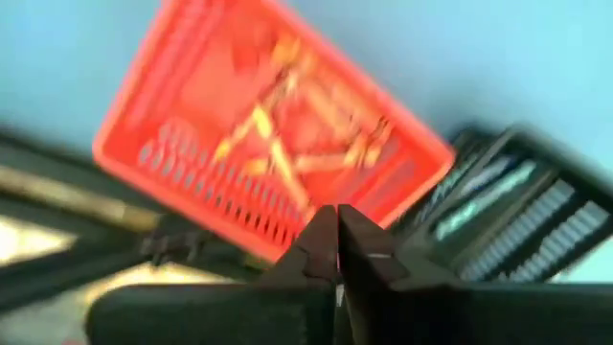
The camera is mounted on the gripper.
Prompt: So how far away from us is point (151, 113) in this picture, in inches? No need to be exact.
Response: 7 inches.

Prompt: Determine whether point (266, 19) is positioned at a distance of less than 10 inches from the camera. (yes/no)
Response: Yes.

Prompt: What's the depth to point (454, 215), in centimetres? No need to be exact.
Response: 24 centimetres.

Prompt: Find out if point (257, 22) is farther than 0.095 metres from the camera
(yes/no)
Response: Yes.

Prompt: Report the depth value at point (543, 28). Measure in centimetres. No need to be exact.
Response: 17 centimetres.

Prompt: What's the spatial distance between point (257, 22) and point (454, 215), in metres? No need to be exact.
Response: 0.19 metres.

